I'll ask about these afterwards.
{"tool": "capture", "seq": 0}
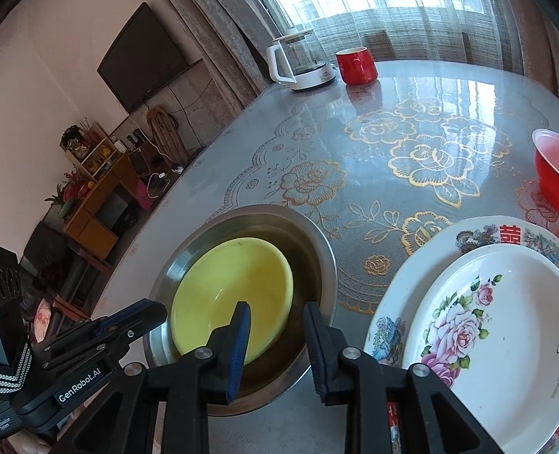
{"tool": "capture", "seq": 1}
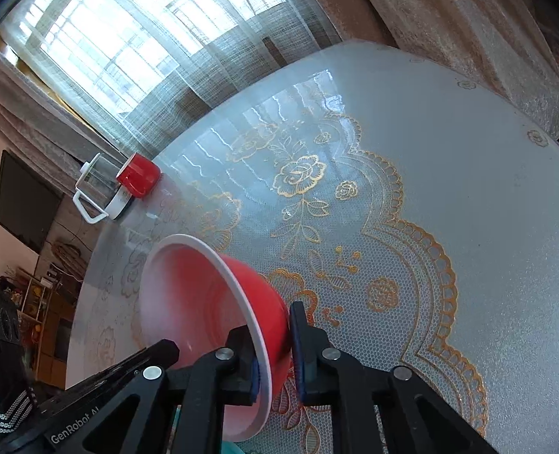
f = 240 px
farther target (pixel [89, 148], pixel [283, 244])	Pixel [89, 148].
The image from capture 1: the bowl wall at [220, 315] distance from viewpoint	14.2 cm.
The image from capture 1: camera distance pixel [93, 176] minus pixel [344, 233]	30.4 cm.
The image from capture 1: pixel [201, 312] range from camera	14.7 cm.
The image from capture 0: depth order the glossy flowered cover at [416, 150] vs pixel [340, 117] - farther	Pixel [340, 117].
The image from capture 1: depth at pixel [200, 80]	72.6 cm.
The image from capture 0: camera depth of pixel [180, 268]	21.7 cm.
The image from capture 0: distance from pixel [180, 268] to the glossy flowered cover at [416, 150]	30.7 cm.
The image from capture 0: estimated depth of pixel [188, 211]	37.3 cm.
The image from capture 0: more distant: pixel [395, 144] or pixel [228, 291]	Pixel [395, 144].
